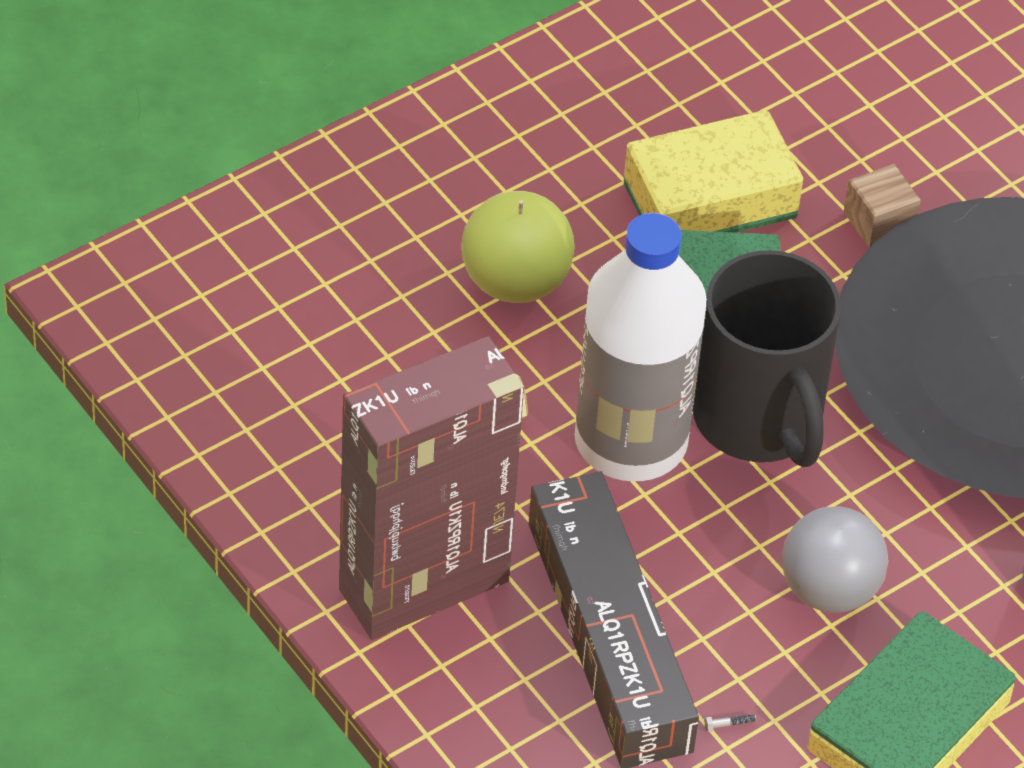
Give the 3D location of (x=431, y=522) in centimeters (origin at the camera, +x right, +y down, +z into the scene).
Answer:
(-4.4, 7.6, 225.6)

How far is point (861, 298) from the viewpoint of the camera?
2.465 m

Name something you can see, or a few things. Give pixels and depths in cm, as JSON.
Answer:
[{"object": "ball", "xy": [834, 559], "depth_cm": 229.8}]

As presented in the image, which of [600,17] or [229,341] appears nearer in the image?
[229,341]

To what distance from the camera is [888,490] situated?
2.397 metres

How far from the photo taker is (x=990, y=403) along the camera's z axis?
2435mm

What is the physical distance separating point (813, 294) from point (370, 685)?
345mm

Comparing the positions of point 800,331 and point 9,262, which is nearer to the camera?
point 800,331

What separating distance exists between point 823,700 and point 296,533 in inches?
12.39

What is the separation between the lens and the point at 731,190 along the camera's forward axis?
2485 millimetres

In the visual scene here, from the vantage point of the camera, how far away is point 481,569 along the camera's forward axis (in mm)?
2319

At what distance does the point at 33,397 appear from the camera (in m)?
3.253

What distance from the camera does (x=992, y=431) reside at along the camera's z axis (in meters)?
2.423

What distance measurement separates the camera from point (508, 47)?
260.0 cm

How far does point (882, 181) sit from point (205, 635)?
82.9 cm

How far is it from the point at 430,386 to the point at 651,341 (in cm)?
15.4

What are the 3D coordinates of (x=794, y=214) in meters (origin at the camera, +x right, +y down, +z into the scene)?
(0.172, -0.103, 2.518)

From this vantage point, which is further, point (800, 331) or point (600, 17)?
point (600, 17)
